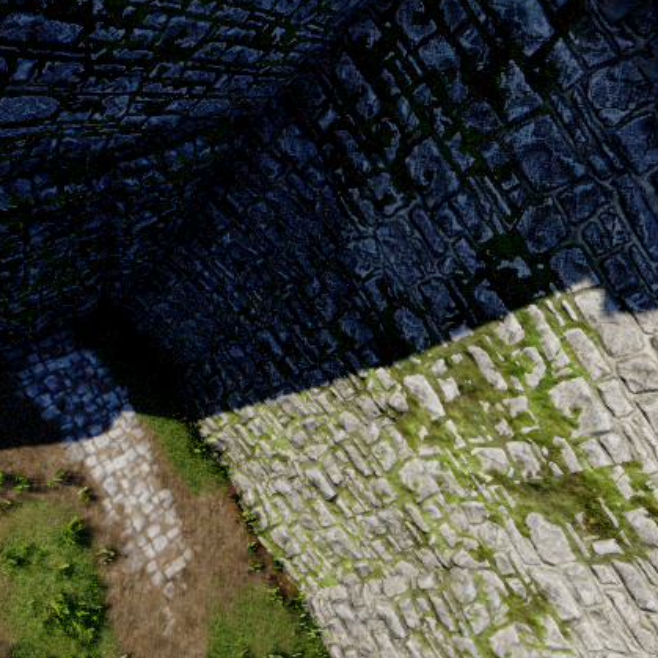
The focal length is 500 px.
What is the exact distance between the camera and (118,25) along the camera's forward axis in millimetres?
5662

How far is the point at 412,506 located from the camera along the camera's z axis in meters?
11.9

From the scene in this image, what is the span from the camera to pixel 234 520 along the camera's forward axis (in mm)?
13330

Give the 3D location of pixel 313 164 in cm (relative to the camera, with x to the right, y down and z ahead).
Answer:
(-38, -347, 1040)

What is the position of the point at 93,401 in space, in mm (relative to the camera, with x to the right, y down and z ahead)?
(-5788, 1743, 11749)

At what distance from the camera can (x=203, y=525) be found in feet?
41.4

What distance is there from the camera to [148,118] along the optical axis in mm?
7889

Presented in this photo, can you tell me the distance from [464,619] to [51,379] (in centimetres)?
1106

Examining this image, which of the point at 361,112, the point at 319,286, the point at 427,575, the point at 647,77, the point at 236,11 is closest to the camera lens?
the point at 236,11

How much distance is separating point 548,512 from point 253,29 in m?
10.4

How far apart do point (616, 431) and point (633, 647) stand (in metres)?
4.71

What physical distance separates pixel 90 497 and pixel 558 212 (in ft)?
36.0

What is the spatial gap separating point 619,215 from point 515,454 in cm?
489

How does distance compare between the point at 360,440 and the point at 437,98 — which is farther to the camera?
the point at 360,440

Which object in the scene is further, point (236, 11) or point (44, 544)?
point (44, 544)

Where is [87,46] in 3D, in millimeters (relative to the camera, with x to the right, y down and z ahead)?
(-2934, -3426, 5649)

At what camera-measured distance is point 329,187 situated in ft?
34.5

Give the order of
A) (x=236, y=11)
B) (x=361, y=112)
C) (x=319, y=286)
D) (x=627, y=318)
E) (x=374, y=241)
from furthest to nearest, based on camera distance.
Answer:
(x=319, y=286) → (x=374, y=241) → (x=361, y=112) → (x=627, y=318) → (x=236, y=11)

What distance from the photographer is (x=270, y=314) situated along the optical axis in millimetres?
11946

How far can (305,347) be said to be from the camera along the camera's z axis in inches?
465

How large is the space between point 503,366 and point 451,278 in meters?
1.94

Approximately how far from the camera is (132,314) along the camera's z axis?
13.0 metres
